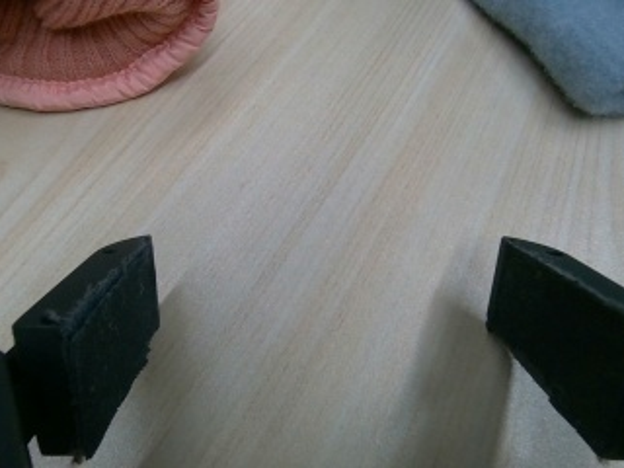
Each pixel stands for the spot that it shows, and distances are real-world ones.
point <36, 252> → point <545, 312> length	118 millimetres
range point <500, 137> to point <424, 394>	83 millimetres
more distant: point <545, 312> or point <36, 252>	point <36, 252>
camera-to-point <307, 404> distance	95 millimetres
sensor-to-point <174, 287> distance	105 millimetres
